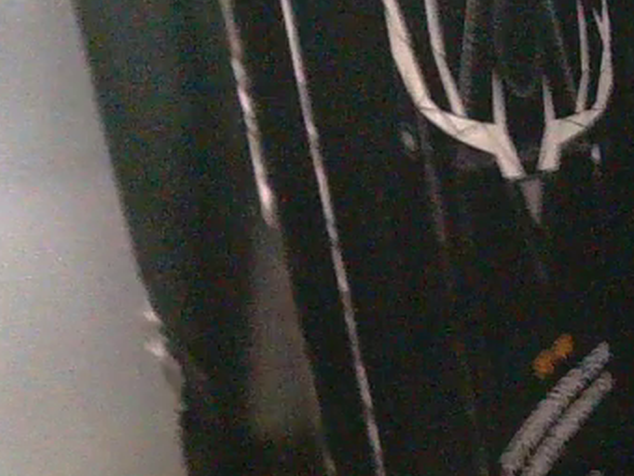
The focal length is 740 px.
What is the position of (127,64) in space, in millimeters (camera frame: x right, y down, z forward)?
(-13, -12, 54)

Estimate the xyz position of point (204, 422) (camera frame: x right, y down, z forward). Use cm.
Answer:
(-0.8, 1.4, 5.6)

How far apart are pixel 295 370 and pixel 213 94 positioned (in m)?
0.020

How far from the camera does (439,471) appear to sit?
62 millimetres

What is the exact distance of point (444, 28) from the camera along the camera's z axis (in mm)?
68

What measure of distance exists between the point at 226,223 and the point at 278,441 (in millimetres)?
16

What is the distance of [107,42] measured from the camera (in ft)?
0.178

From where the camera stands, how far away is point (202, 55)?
0.167 ft

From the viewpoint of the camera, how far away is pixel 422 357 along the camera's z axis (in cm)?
6.2

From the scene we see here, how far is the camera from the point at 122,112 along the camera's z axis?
0.179 ft

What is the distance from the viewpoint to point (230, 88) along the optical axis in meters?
0.050

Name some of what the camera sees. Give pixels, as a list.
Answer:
- black book (446, 217)

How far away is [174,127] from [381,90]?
0.056ft

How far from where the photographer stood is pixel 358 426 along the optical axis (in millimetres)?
55
